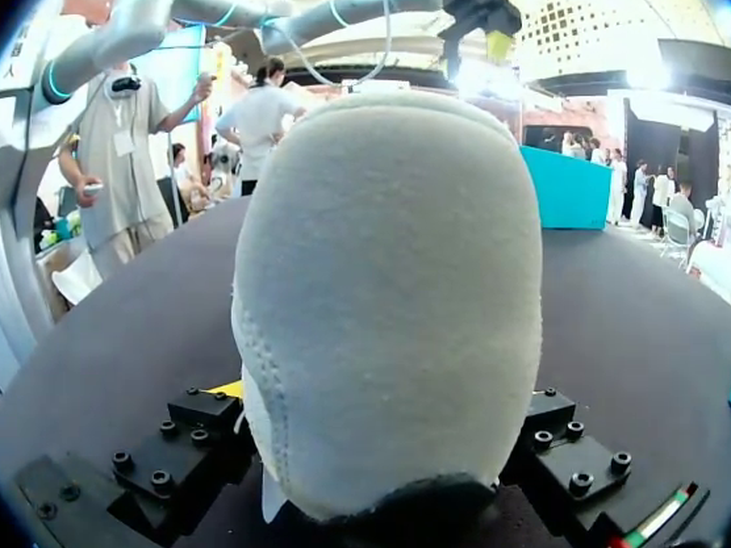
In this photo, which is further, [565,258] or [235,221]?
[235,221]

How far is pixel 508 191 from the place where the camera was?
0.050 m

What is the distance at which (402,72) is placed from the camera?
4.603 m

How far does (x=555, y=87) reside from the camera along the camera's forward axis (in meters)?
3.900

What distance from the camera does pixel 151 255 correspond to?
36.3cm

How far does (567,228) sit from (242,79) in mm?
5907

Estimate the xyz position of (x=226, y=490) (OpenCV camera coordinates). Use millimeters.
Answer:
(-60, 92, 80)

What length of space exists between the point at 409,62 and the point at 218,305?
6106mm

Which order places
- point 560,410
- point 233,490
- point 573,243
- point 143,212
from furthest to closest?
point 143,212, point 573,243, point 233,490, point 560,410

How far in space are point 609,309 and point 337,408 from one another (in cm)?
27.2

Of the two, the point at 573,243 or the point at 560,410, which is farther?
the point at 573,243

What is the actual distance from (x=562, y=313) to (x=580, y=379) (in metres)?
0.079

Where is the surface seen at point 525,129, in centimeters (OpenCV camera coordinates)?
(325.4, -299.2, 442.9)

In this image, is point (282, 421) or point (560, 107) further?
point (560, 107)

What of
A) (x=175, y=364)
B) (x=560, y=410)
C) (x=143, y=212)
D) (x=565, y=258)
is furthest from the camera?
(x=143, y=212)

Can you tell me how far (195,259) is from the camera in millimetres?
332

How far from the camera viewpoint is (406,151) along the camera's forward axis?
4.8 cm

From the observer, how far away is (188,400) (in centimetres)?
6.7

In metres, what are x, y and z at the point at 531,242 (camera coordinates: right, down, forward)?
(0.036, -0.007, 0.052)

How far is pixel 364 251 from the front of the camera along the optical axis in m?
0.048

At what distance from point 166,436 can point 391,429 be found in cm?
6.4

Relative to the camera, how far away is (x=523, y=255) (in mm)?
51

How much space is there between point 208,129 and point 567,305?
494.4 centimetres
